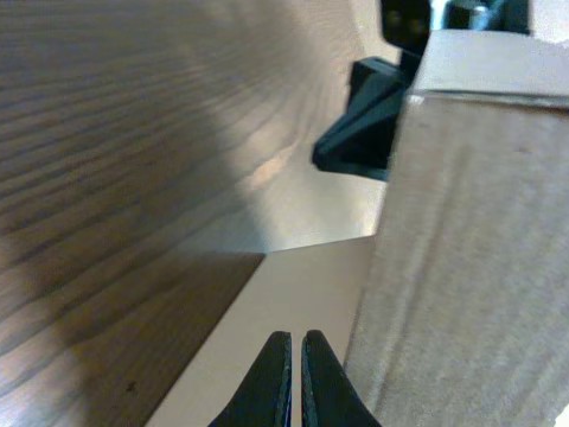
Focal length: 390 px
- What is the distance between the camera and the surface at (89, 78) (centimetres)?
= 20.6
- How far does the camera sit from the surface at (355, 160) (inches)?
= 10.0
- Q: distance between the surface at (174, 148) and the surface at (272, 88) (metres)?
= 0.185
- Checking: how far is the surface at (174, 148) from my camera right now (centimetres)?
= 25.5
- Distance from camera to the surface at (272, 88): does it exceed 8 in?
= Yes.
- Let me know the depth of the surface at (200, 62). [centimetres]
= 30.0
